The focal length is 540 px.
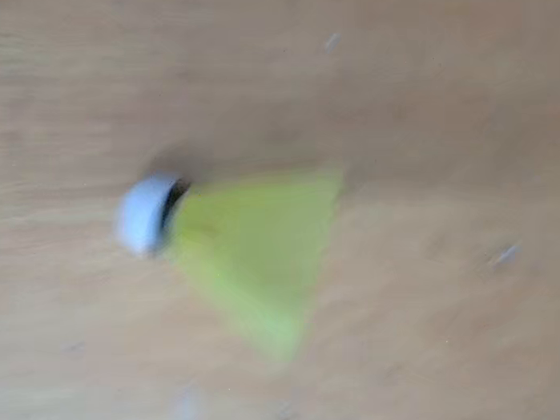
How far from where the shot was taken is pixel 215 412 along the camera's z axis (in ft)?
0.70

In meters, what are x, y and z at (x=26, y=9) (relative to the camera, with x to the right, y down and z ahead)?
(-0.103, -0.076, 0.209)

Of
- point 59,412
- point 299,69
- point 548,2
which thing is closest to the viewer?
point 59,412

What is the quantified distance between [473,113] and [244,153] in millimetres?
104

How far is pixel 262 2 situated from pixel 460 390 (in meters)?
0.17

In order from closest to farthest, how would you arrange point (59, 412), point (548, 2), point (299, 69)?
point (59, 412) < point (299, 69) < point (548, 2)

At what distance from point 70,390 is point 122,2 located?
0.15 meters

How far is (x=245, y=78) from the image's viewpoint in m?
0.23

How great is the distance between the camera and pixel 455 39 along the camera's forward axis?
245 millimetres

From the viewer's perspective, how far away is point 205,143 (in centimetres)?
22.0

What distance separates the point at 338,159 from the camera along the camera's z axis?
23.0cm

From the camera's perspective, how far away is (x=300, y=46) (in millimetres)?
231

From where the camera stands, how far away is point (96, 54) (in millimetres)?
214

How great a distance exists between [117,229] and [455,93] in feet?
0.51

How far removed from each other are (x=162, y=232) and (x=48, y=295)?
0.164 ft

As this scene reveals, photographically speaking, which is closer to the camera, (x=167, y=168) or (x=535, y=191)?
(x=167, y=168)

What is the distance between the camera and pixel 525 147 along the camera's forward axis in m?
0.25

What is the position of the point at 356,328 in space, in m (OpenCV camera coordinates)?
(0.031, 0.045, 0.227)

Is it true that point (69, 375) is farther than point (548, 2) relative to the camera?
No

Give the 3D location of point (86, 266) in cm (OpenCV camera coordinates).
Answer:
(-7.7, 2.1, 20.7)

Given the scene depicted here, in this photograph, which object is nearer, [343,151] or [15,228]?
[15,228]

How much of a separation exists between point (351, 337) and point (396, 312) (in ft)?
0.07

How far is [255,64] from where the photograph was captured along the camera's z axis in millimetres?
226
